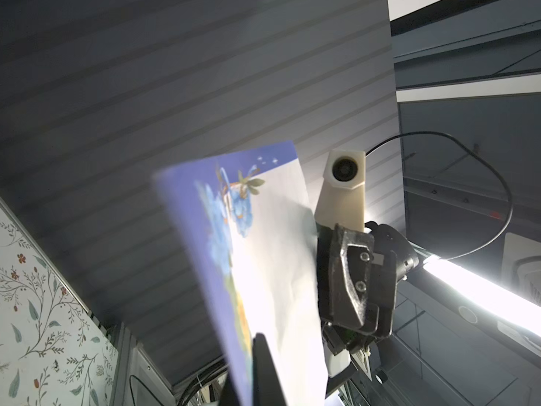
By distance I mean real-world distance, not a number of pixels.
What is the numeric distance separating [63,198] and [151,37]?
1.146 ft

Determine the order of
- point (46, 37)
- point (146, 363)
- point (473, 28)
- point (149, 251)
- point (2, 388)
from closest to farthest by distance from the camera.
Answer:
1. point (2, 388)
2. point (46, 37)
3. point (149, 251)
4. point (146, 363)
5. point (473, 28)

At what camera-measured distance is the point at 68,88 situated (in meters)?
0.432

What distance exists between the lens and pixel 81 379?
1.264 feet

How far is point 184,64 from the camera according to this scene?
50.3 cm

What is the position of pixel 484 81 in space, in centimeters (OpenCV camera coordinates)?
(111.1, -59.7, 140.6)

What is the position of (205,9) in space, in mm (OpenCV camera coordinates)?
(-133, -364, 494)

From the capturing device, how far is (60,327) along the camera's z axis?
38.8cm

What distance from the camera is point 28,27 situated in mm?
390

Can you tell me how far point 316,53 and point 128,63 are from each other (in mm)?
422

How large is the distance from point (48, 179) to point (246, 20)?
50.7cm

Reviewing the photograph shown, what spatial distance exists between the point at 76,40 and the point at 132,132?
16.8cm

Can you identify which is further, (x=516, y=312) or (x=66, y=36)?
(x=516, y=312)

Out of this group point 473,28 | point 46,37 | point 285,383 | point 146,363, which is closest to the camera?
point 285,383

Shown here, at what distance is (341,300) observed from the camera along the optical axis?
193mm

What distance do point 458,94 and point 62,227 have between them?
78.34 inches

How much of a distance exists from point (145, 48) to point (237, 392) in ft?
1.876

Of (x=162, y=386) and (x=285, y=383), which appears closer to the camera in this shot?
(x=285, y=383)

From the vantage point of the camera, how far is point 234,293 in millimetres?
82

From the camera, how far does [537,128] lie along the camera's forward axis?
6.075 feet

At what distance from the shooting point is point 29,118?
0.419m

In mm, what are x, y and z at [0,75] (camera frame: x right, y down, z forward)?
(-464, -204, 389)
